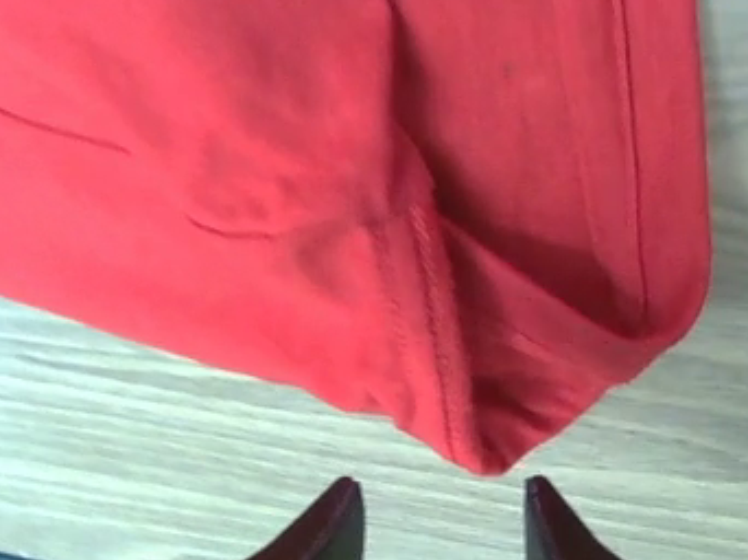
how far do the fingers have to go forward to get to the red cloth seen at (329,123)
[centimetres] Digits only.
5.0

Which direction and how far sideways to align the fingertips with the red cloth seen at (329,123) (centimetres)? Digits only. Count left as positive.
+1.9

